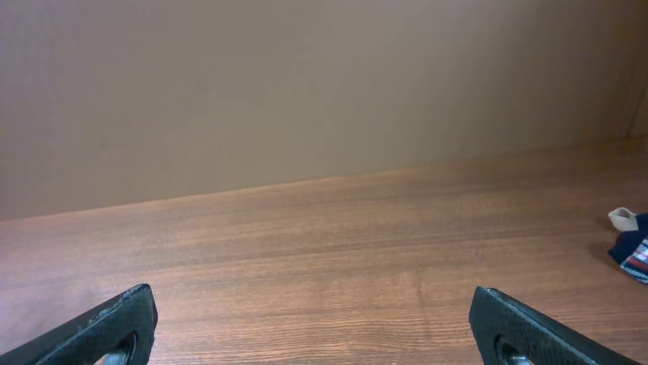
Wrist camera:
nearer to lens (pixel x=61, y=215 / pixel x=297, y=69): pixel x=297, y=69
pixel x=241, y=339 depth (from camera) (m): 0.325
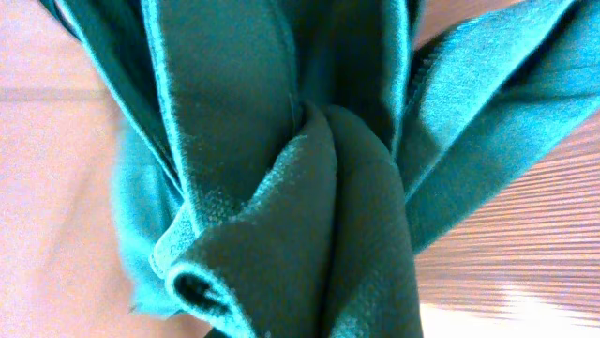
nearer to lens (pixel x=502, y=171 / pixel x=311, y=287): pixel x=311, y=287
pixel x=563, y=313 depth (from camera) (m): 0.125
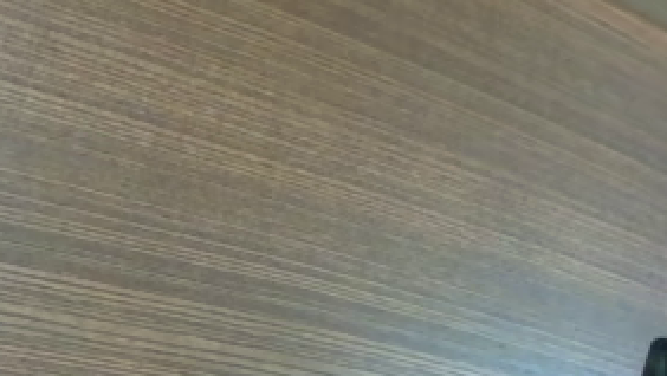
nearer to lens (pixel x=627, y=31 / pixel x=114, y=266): pixel x=114, y=266
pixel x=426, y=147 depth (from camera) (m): 0.380
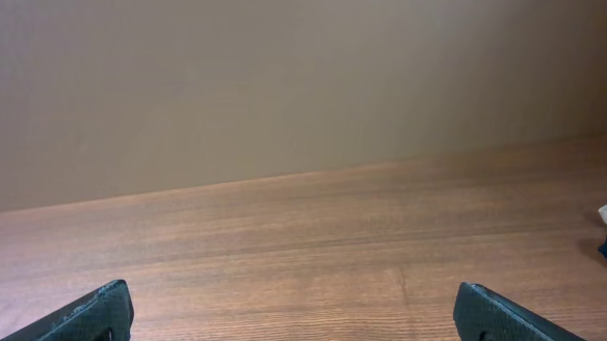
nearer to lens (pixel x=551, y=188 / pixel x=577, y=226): pixel x=577, y=226
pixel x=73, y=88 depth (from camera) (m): 0.577
